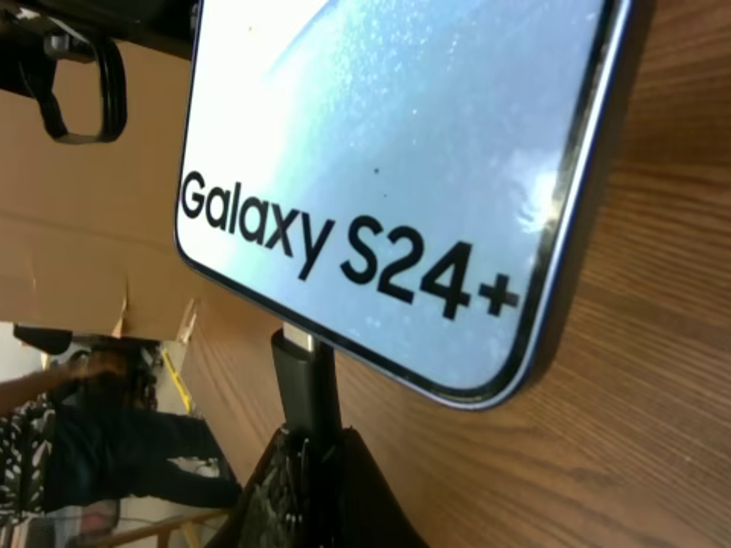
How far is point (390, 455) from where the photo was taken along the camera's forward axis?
0.397 metres

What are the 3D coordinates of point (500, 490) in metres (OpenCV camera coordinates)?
(0.084, 0.136, 0.316)

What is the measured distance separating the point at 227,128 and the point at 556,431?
0.905 feet

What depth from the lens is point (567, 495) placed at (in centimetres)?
28.4

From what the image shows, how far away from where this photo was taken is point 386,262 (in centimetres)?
6.2

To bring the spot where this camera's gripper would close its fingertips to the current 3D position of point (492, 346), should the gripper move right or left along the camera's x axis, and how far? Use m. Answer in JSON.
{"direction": "right", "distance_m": 0.020}

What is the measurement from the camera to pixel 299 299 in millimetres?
72

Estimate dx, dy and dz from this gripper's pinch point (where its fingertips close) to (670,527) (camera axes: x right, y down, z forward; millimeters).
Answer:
(151, 86, 149)

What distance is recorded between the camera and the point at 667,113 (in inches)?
10.84

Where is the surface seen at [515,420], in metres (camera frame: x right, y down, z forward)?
(0.093, 0.092, 0.316)

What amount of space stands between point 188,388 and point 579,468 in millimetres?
638

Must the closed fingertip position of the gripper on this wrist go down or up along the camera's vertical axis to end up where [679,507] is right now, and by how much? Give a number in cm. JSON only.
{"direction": "down", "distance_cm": 7.6}

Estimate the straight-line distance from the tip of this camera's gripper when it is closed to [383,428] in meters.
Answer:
0.327

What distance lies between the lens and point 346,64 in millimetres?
66

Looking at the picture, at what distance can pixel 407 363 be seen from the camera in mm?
60

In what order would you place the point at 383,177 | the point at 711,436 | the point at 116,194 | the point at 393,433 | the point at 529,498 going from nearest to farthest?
the point at 383,177 < the point at 711,436 < the point at 529,498 < the point at 393,433 < the point at 116,194

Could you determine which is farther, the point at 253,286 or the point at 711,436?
the point at 711,436

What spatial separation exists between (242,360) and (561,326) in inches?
24.22

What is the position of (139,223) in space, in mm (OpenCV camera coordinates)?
(-342, -77, 722)

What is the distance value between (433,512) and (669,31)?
1.095 feet

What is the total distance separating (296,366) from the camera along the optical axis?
0.078 metres

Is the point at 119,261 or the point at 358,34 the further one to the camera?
the point at 119,261

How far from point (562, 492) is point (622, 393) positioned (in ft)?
0.219

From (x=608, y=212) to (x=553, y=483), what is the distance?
0.521 ft

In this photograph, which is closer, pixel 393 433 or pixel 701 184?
pixel 701 184

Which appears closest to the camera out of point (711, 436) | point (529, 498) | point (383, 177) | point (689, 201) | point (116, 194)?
point (383, 177)

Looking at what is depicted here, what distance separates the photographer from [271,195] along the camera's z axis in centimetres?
7.6
